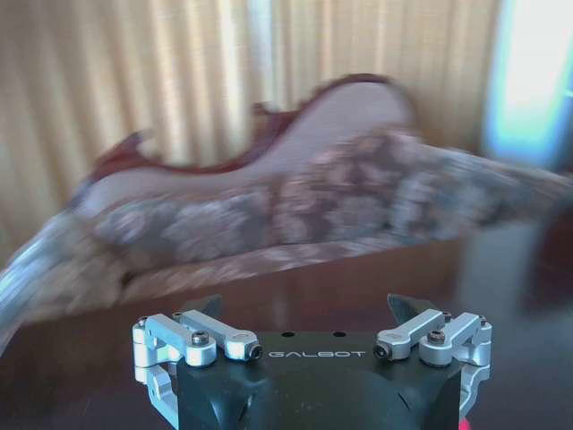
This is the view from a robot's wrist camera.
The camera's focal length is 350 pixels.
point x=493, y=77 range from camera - 260.4 centimeters
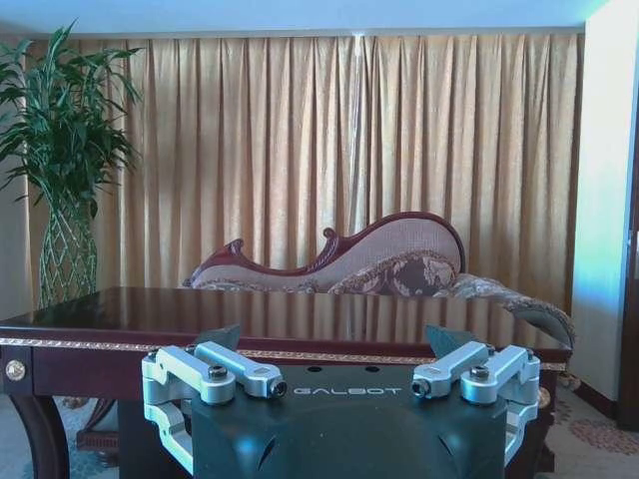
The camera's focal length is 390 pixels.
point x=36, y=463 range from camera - 89.4 centimeters
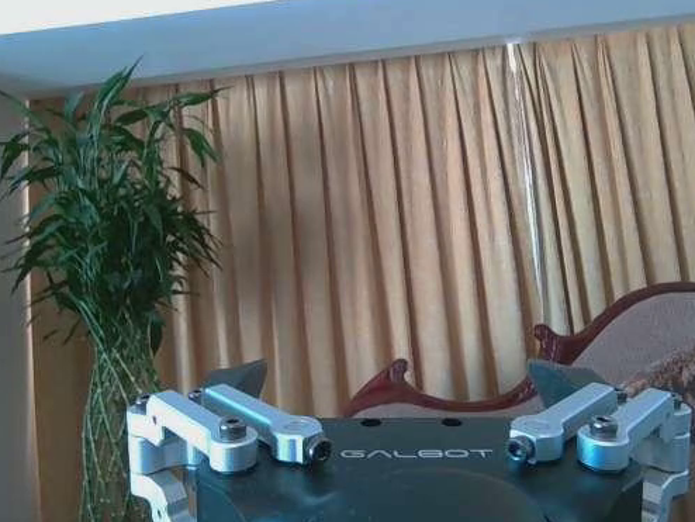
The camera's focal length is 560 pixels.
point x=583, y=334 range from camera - 211.2 centimeters
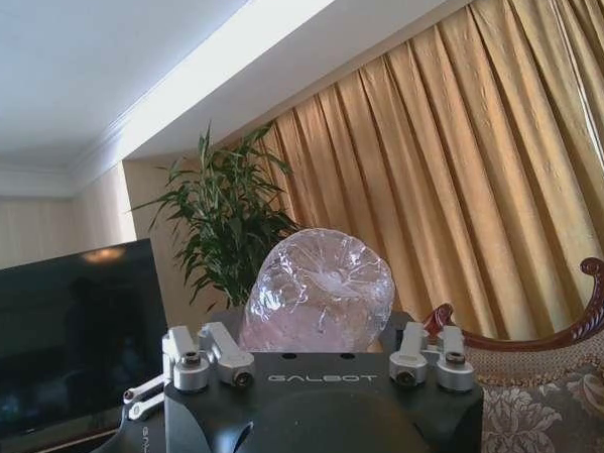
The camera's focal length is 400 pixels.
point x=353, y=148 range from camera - 255.4 centimeters
